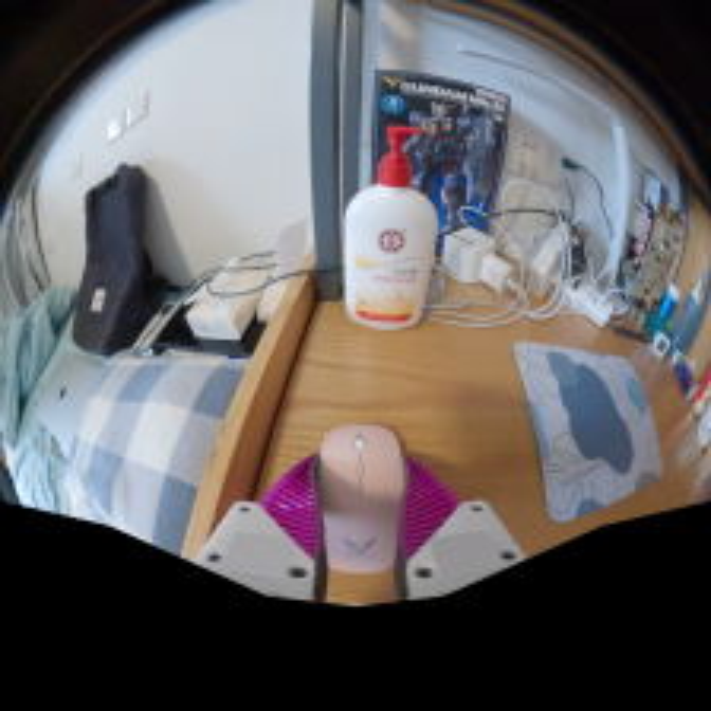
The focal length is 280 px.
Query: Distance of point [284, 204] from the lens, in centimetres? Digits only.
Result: 47.0
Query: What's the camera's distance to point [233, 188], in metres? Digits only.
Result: 0.442
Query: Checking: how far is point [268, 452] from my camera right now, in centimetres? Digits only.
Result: 21.3
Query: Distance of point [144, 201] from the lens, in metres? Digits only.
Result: 0.428
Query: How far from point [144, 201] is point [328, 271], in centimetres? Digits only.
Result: 56.1
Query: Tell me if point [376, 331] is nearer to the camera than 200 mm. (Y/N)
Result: N
